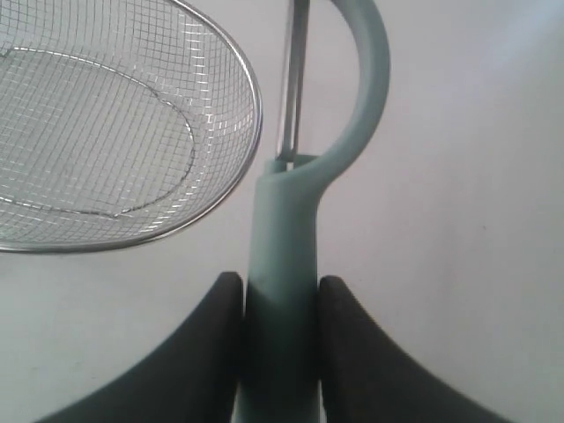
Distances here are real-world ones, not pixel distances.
Prompt: how far away is point (523, 206) from point (411, 98)
Response: 5.3 in

Prompt: Tell me the depth offset from point (122, 371) to point (523, 206).
Response: 3.6 in

Prompt: Estimate the camera's range to point (411, 98).
Response: 15.8 in

Prompt: From where this photo was taken, how far away is point (158, 59)?
Response: 14.0 in

Prompt: Find the distance between point (359, 372) and the camera.
Response: 2.9 in

Prompt: So how far away from us is point (417, 354) in this picture?
Response: 12.2 in

Prompt: camera to point (349, 307) distance pls
Response: 3.8 in

Prompt: Straight-line distance, point (158, 59) to point (122, 371)?
Response: 9.2 in

